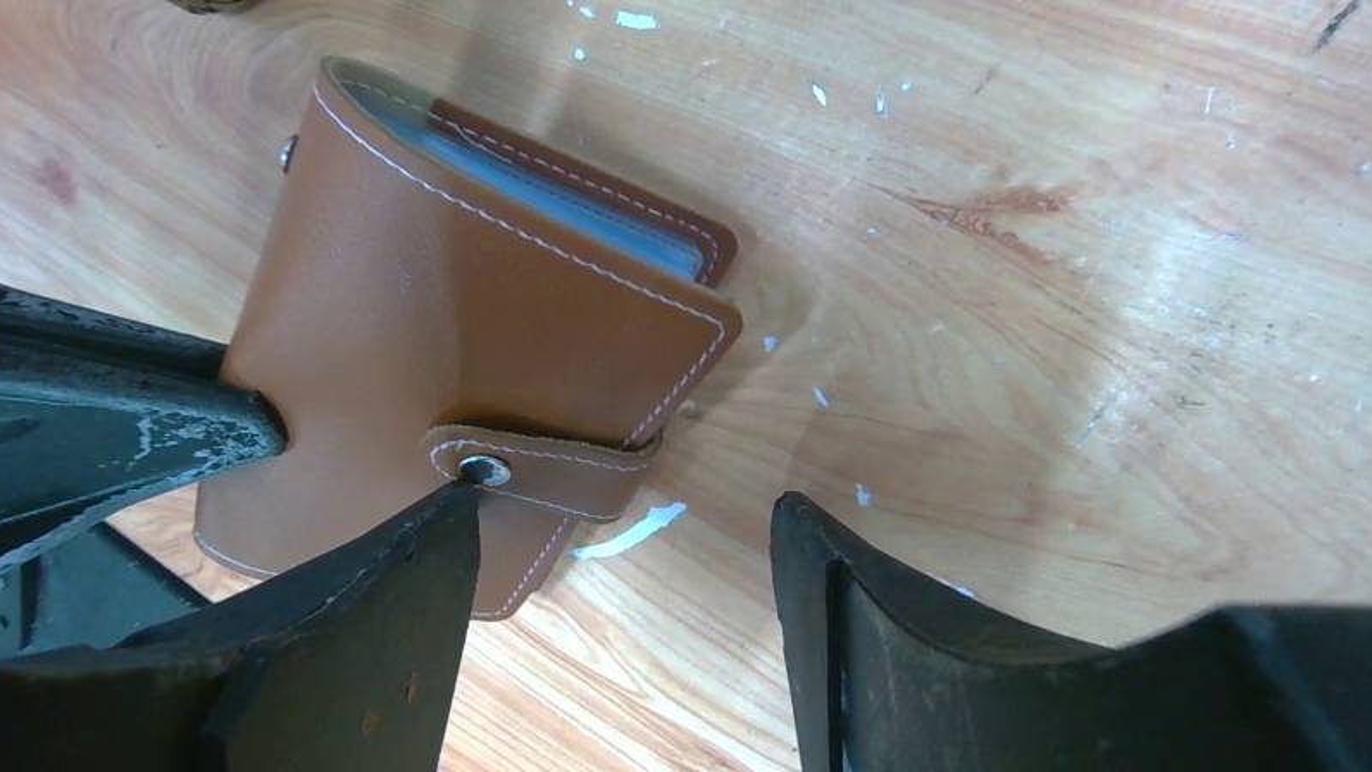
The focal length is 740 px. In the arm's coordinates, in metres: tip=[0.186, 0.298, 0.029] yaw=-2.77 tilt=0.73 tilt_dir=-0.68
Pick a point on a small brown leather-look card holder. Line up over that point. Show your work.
Small brown leather-look card holder: at (490, 323)
Spot straight below the gripper: (623, 498)
Offset right in the image: about -0.011 m
Offset up in the image: about 0.039 m
Image right, in the arm's axes = (cos(yaw), sin(yaw)) = (cos(-2.77), sin(-2.77)) = (-0.932, -0.363)
Image up, in the arm's axes = (-sin(yaw), cos(yaw)) = (0.363, -0.932)
Move = offset right * image right + offset up * image up = -0.011 * (-0.932, -0.363) + 0.039 * (0.363, -0.932) = (0.024, -0.032) m
New position = tip + move = (0.186, 0.298) + (0.024, -0.032) = (0.210, 0.266) m
Distance to move = sqrt(0.024^2 + (-0.032)^2) = 0.040 m
Lined up already (within 0.02 m)? 0.040 >= 0.02, so no
